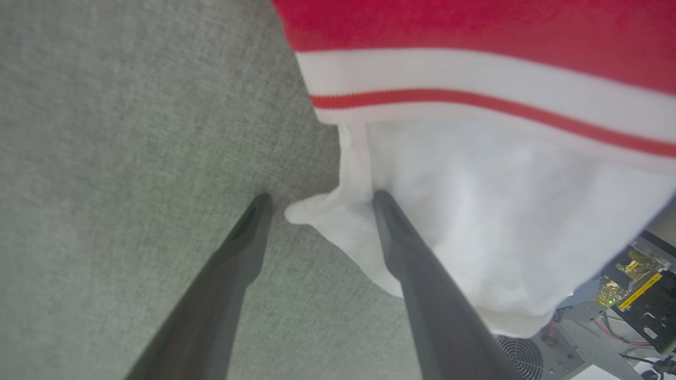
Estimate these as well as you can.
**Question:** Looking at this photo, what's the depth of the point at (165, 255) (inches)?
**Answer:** 4.1 inches.

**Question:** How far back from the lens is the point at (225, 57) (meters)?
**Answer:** 0.072 meters.

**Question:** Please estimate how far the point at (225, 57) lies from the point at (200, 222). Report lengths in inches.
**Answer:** 2.3 inches.

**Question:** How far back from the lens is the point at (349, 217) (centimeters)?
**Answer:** 10.2 centimeters.

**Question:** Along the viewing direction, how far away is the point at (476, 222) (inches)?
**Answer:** 4.2 inches.

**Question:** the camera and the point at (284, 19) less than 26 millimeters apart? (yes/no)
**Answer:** No.

